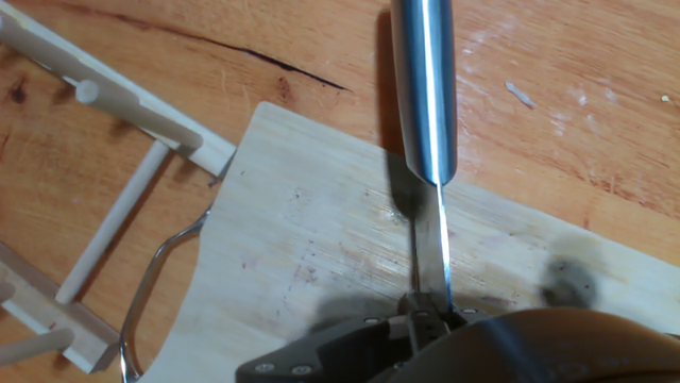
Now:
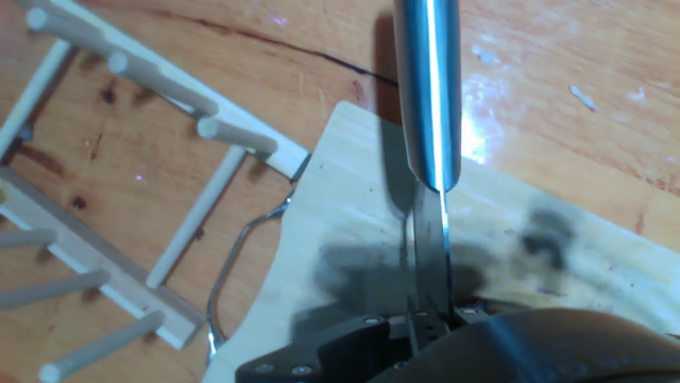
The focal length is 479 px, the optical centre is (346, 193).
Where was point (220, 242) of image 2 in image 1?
[134, 252]
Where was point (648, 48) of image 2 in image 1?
[587, 42]
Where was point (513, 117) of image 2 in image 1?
hidden
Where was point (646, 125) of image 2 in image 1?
[587, 122]
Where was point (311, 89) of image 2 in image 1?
[235, 87]
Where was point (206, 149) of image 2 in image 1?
[119, 151]
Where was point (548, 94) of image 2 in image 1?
[484, 91]
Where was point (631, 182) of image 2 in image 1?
[573, 183]
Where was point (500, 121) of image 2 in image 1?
hidden
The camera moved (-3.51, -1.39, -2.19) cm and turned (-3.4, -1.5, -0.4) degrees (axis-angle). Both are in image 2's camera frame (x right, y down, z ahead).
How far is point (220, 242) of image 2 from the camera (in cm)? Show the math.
Same point in image 1: (134, 252)
Lens distortion: small
Corrected for the turn = (134, 252) rotated by (3.4, 1.5, 0.4) degrees = (150, 221)
Parallax in x = 150 - 220 = -70 px
Pixels from centre = 150 - 346 = -196 px
Depth = (focal length × move right - pixels from centre × move ahead) / parallax = (479 × (-3.51) - (-196) × (-2.19)) / (-70) = (-1681.29 - 429.24) / (-70) = -2110.53 / (-70) = 30.2 cm
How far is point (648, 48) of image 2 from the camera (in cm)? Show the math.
Same point in image 1: (587, 42)
Lens distortion: small
Corrected for the turn = (587, 42) rotated by (3.4, 1.5, 0.4) degrees = (609, 10)
Parallax in x = 609 - 648 = -39 px
Pixels from centre = 609 - 346 = 263 px
Depth = (focal length × move right - pixels from centre × move ahead) / parallax = (479 × (-3.51) - 263 × (-2.19)) / (-39) = (-1681.29 - (-575.97)) / (-39) = -1105.32 / (-39) = 28.3 cm
